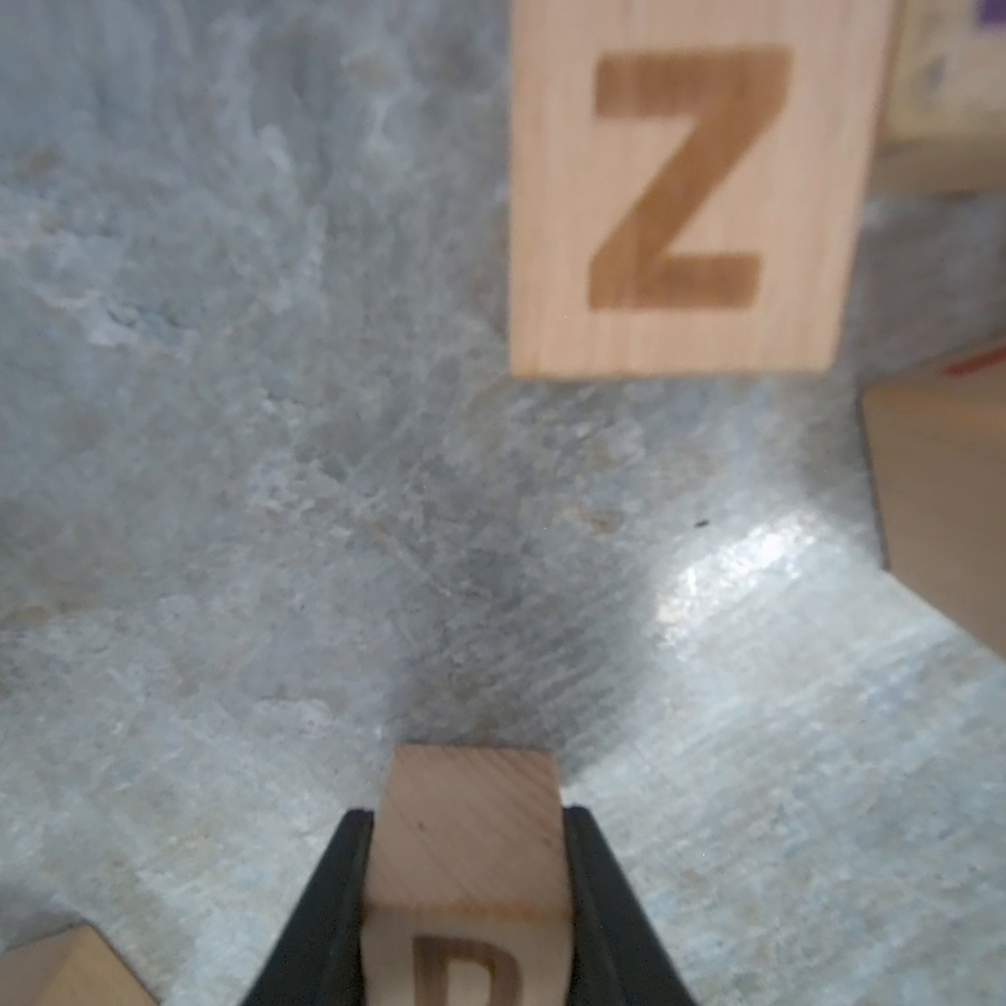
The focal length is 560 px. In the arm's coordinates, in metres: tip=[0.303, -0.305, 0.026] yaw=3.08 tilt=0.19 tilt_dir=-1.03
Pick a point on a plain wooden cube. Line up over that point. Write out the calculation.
Plain wooden cube: at (469, 885)
Going straight down, the gripper lands at: (466, 830)
Error right in the image ≈ 0.003 m
Error up in the image ≈ 0.007 m, ignoring height (the point only appears below the landing spot because of the viewpoint)
Image right, in the arm's axes = (cos(yaw), sin(yaw)) = (cos(3.08), sin(3.08)) = (-0.998, 0.062)
Image up, in the arm's axes = (-sin(yaw), cos(yaw)) = (-0.062, -0.998)
Move = error right * image right + error up * image up = 0.003 * (-0.998, 0.062) + 0.007 * (-0.062, -0.998) = (-0.003, -0.007) m
Target = tip + move = (0.303, -0.305) + (-0.003, -0.007) = (0.300, -0.312) m
Length of the move = sqrt((-0.003)^2 + (-0.007)^2) = 0.008 m
Lined up already (within 0.02 m)? 0.008 < 0.02, so yes
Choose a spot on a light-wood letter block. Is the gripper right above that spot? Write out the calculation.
Light-wood letter block: at (692, 113)
Going straight down, the gripper lands at: (466, 830)
Error right in the image ≈ 0.021 m
Error up in the image ≈ 0.092 m
Image right, in the arm's axes = (cos(yaw), sin(yaw)) = (cos(3.08), sin(3.08)) = (-0.998, 0.062)
Image up, in the arm's axes = (-sin(yaw), cos(yaw)) = (-0.062, -0.998)
Move = error right * image right + error up * image up = 0.021 * (-0.998, 0.062) + 0.092 * (-0.062, -0.998) = (-0.027, -0.091) m
Target = tip + move = (0.303, -0.305) + (-0.027, -0.091) = (0.276, -0.396) m
Length of the move = sqrt((-0.027)^2 + (-0.091)^2) = 0.095 m
Lined up (within 0.02 m)? 0.095 >= 0.02, so no
